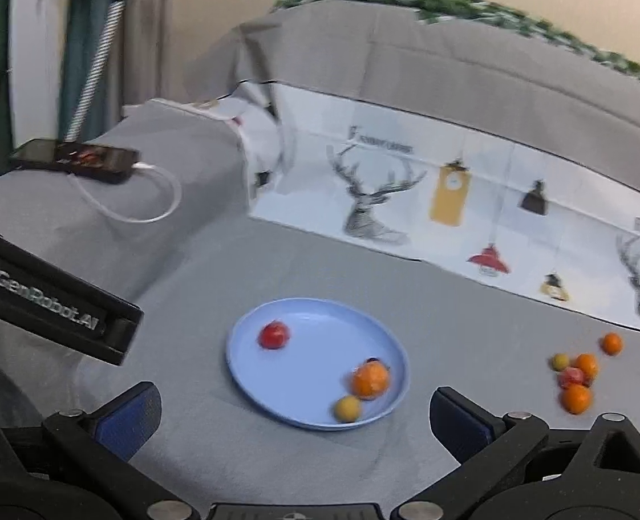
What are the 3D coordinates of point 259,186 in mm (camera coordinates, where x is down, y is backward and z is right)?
(-139, -789, -112)

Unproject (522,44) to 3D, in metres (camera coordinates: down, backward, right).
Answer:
(-0.437, -0.710, 0.409)

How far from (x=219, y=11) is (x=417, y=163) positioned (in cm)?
70.1

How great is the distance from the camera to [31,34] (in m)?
0.862

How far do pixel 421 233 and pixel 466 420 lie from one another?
69.5 centimetres

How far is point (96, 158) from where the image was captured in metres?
0.456

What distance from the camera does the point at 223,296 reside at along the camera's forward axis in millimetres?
554

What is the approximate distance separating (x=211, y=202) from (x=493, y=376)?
47.2cm

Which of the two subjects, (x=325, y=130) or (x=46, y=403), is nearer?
(x=46, y=403)

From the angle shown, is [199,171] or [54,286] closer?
[54,286]

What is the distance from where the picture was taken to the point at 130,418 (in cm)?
10.1

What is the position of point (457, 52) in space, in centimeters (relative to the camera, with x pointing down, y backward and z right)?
(-41.0, -73.9, 27.2)

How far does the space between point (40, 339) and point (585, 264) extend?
34.87 inches

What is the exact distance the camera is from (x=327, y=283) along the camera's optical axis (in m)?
0.626

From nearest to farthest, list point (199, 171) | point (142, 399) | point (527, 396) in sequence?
point (142, 399) < point (527, 396) < point (199, 171)

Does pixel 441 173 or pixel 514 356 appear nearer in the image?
pixel 514 356

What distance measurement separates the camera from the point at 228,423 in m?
0.382

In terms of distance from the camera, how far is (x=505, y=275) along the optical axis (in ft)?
2.373

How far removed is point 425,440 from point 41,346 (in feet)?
1.275

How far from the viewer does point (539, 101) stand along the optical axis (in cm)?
71.2

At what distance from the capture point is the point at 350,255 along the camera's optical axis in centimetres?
70.5

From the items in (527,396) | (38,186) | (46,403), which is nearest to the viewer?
(46,403)

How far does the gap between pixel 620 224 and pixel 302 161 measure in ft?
2.167
